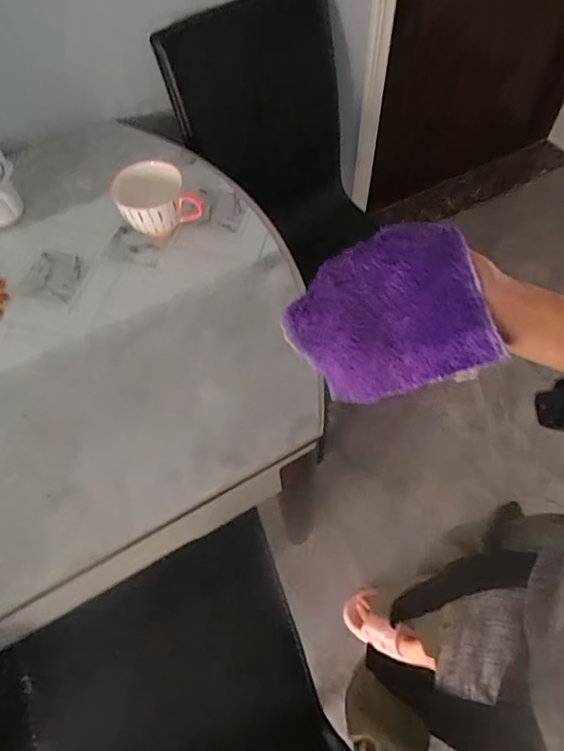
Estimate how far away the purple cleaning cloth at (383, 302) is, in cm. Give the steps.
Edges: (285, 336), (474, 265)
Real span ≈ 17.0 cm
Span in the image = sqrt((474 - 285)^2 + (336 - 265)^2) = 202 px
Focal length ≈ 490 px
Distance from the camera = focal length * real span / span in the image = 490 * 17.0 / 202 = 41.2 cm
